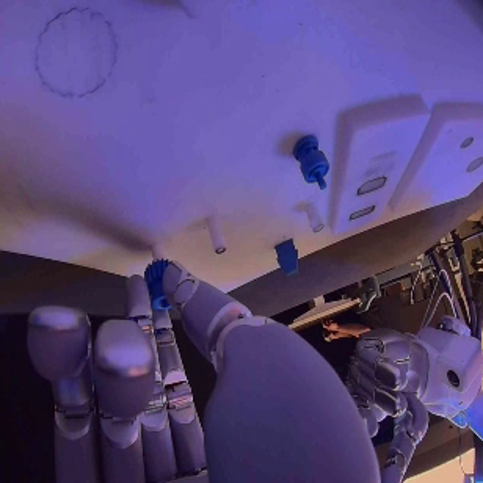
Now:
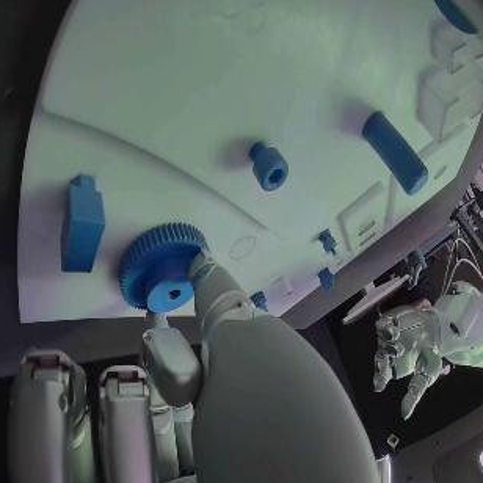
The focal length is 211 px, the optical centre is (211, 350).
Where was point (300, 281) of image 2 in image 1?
[245, 246]
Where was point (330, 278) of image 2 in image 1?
[293, 260]
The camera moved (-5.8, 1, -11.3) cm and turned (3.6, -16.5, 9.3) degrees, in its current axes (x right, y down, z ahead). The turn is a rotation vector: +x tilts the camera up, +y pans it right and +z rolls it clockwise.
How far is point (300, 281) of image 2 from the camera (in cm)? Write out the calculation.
Same point in image 1: (245, 246)
Lens distortion: too large to triangulate
Estimated depth ~ 27.4 cm
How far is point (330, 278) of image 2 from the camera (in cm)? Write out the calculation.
Same point in image 1: (293, 260)
Lens distortion: too large to triangulate
Estimated depth ~ 26.7 cm
